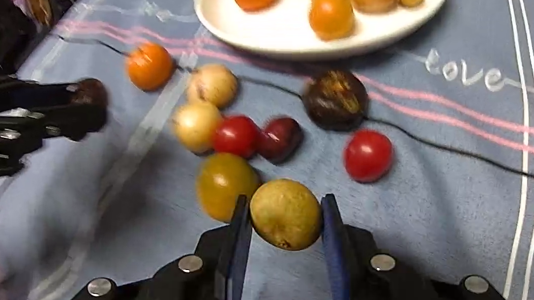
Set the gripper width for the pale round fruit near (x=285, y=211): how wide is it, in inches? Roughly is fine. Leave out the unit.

1

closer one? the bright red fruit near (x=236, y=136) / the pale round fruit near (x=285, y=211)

pale round fruit

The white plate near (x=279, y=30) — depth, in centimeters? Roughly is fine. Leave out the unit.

28

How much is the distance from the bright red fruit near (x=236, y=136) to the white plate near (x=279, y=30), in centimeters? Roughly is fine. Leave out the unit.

12

